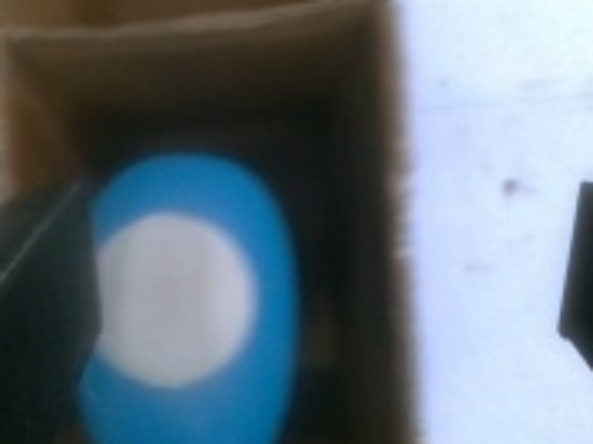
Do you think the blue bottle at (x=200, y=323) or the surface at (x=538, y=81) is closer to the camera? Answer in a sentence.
The blue bottle at (x=200, y=323) is nearer.
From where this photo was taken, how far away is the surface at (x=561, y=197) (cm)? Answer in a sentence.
That's 34.2 centimeters.
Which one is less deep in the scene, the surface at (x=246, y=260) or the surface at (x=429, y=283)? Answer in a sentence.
The surface at (x=246, y=260) is closer to the camera.
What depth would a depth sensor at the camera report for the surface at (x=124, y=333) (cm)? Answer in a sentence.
Its depth is about 13.7 centimeters.
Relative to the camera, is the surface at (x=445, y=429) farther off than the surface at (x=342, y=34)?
yes
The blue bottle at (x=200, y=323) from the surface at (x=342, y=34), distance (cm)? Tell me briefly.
9.7 centimeters
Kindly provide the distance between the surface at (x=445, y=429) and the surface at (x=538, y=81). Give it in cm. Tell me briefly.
About 16.8 centimeters apart.
